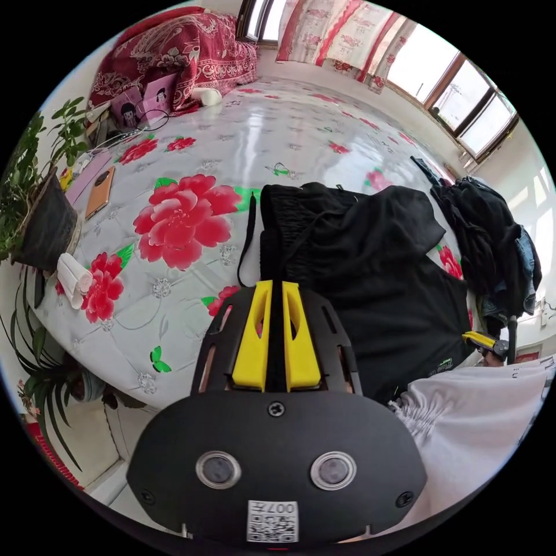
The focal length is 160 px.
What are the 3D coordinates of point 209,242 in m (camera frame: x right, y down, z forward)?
(-0.141, -0.083, 0.300)

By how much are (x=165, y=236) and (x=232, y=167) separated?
260 millimetres

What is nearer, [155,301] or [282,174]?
[155,301]

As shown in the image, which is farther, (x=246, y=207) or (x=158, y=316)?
(x=246, y=207)

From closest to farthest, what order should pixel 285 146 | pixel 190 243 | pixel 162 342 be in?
1. pixel 162 342
2. pixel 190 243
3. pixel 285 146

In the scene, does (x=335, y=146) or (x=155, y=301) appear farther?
(x=335, y=146)

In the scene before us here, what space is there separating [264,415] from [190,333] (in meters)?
0.253

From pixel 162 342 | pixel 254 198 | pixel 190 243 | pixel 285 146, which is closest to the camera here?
pixel 162 342

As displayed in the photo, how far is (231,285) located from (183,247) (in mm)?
130

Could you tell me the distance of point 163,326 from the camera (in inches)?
9.40

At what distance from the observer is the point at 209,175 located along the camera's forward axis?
0.344 metres

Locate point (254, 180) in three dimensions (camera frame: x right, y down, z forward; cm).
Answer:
(-6.7, -26.3, 36.3)

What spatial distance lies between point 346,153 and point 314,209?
1.575 feet

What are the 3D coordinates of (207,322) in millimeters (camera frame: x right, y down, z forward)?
(-127, 65, 258)

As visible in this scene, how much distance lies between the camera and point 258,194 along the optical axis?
13.88 inches

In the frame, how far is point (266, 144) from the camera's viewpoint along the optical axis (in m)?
0.425

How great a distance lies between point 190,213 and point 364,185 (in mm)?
545

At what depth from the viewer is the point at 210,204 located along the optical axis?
32.1 centimetres

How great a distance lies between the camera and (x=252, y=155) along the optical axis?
0.394 meters

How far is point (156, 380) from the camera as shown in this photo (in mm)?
206

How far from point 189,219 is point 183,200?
0.216 ft

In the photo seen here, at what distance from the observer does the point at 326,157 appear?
1.525 ft

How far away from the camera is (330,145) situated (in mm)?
507
